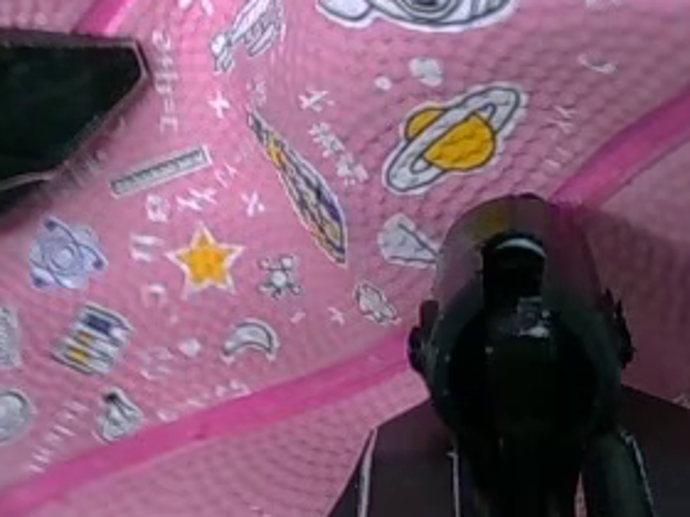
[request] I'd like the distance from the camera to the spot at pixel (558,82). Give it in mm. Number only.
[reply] 91
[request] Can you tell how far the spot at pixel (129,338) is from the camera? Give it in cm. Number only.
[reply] 13.4
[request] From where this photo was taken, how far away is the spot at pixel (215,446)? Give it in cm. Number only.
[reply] 13.2
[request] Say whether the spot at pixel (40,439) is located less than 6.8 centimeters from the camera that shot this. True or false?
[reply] false
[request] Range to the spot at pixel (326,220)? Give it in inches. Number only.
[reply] 4.6
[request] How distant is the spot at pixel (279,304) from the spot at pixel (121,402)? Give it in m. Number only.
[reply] 0.028
